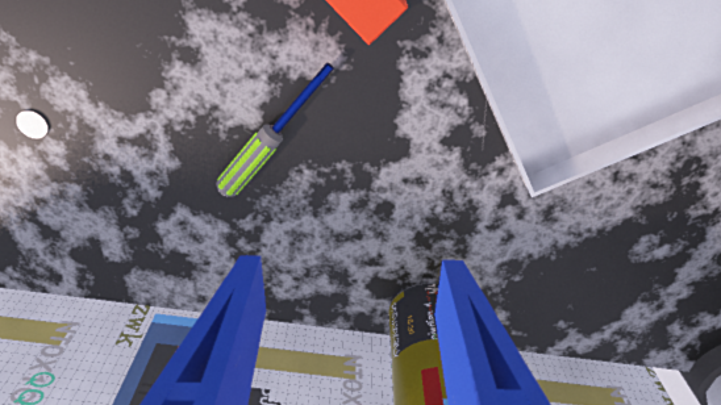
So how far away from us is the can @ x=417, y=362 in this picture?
Approximately 13.8 in
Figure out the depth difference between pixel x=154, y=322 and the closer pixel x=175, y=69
Approximately 14.5 in
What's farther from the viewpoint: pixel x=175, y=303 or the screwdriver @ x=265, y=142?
Pixel x=175, y=303
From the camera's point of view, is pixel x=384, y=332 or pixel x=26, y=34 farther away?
Pixel x=384, y=332
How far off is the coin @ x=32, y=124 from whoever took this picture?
Approximately 13.3 in
